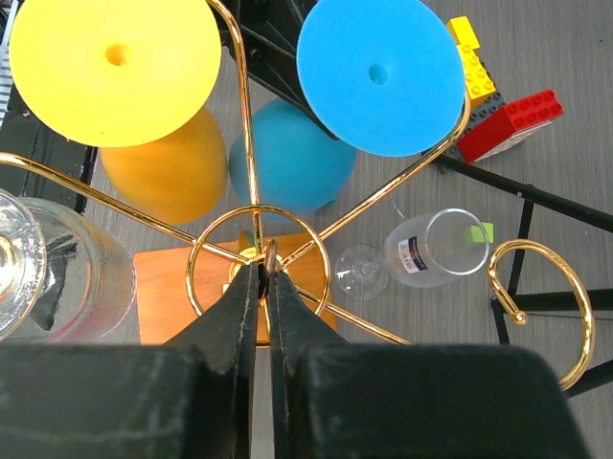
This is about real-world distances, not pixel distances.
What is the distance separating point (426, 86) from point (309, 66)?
0.173 ft

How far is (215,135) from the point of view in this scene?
0.24 meters

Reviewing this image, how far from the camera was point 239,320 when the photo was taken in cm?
9.4

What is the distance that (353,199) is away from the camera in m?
0.52

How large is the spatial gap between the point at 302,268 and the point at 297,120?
0.830 ft

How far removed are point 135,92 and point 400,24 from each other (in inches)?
4.56

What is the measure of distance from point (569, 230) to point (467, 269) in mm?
358

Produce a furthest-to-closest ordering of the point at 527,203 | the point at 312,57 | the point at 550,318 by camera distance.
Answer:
the point at 550,318, the point at 527,203, the point at 312,57

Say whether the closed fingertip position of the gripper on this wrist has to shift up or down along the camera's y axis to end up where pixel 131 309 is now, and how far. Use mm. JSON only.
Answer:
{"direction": "down", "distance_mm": 72}

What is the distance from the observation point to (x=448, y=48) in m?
0.19

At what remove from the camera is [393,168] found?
54.1 cm

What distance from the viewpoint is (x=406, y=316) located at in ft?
1.65

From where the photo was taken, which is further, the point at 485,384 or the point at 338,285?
the point at 338,285

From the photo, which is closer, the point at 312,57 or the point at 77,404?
the point at 77,404

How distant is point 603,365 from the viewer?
322mm

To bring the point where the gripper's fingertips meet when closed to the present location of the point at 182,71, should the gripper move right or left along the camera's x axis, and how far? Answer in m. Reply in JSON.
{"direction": "left", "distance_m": 0.030}

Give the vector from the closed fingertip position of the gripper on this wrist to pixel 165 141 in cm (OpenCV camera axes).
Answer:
(-5.6, -6.2, 5.6)

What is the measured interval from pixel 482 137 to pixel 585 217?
0.19 m

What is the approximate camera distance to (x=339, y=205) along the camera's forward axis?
51.7cm

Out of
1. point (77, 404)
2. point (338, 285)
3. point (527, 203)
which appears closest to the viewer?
point (77, 404)

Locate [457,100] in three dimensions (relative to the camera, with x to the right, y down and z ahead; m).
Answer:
(0.064, -0.055, 0.183)

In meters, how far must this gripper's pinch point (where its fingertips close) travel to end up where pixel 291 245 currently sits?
0.33

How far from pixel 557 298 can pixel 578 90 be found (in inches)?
14.41

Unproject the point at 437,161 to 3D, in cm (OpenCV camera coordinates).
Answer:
(16.0, -8.5, 52.6)

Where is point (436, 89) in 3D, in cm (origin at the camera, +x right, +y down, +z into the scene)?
(5.5, -6.0, 18.2)

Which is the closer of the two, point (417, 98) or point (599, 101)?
point (417, 98)

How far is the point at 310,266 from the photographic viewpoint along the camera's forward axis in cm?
47.4
